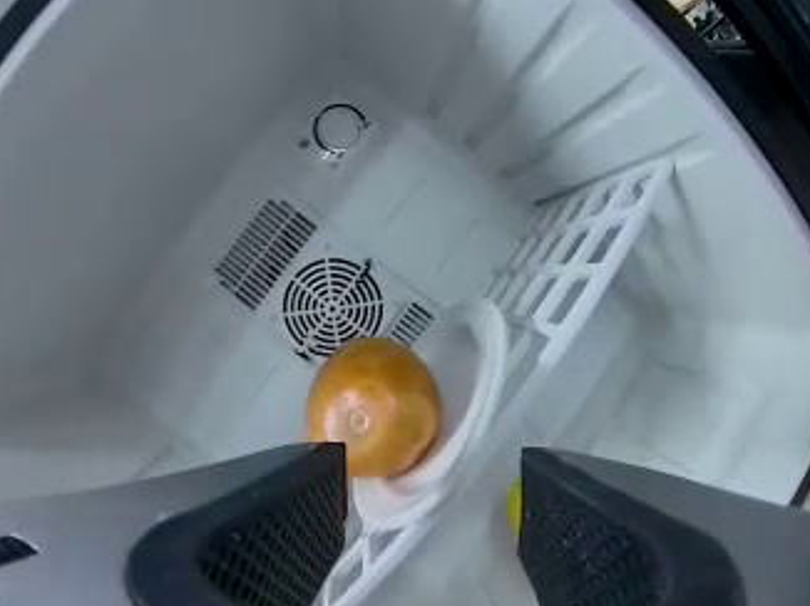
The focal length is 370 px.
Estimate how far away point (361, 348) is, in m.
0.180
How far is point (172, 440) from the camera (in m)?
0.254
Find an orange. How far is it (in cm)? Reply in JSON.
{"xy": [373, 406], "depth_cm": 15.9}
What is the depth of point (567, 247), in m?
0.219
